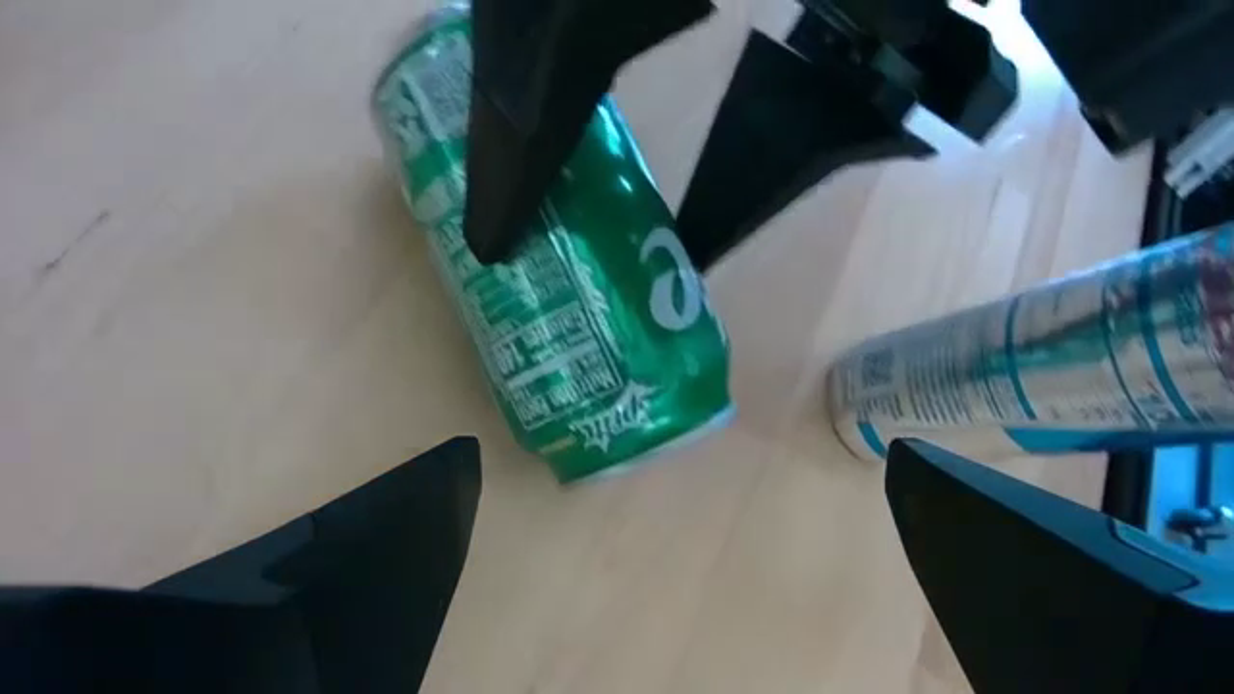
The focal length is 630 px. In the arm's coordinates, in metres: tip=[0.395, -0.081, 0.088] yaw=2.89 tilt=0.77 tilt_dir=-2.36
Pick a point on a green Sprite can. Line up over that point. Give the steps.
Green Sprite can: at (592, 324)
Spot straight below the gripper: (519, 496)
Offset right in the picture ≈ -0.002 m
Offset up in the picture ≈ 0.036 m
Picture right, in the arm's axes = (cos(yaw), sin(yaw)) = (cos(2.89), sin(2.89)) = (-0.969, 0.249)
Picture up, in the arm's axes = (-sin(yaw), cos(yaw)) = (-0.249, -0.969)
Move = offset right * picture right + offset up * picture up = -0.002 * (-0.969, 0.249) + 0.036 * (-0.249, -0.969) = (-0.007, -0.035) m
New position = tip + move = (0.395, -0.081) + (-0.007, -0.035) = (0.388, -0.116) m
Length of the move = sqrt((-0.007)^2 + (-0.035)^2) = 0.036 m
Lined up to begin with (within 0.02 m)? 0.036 >= 0.02, so no
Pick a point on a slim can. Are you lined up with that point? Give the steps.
Slim can: at (1076, 367)
Spot straight below the gripper: (519, 496)
Offset right in the picture ≈ 0.123 m
Offset up in the picture ≈ 0.031 m
Picture right, in the arm's axes = (cos(yaw), sin(yaw)) = (cos(2.89), sin(2.89)) = (-0.969, 0.249)
Picture up, in the arm's axes = (-sin(yaw), cos(yaw)) = (-0.249, -0.969)
Move = offset right * picture right + offset up * picture up = 0.123 * (-0.969, 0.249) + 0.031 * (-0.249, -0.969) = (-0.127, 0.001) m
New position = tip + move = (0.395, -0.081) + (-0.127, 0.001) = (0.268, -0.080) m
Length of the move = sqrt((-0.127)^2 + 0.001^2) = 0.127 m
Lined up (within 0.02 m)? 0.127 >= 0.02, so no
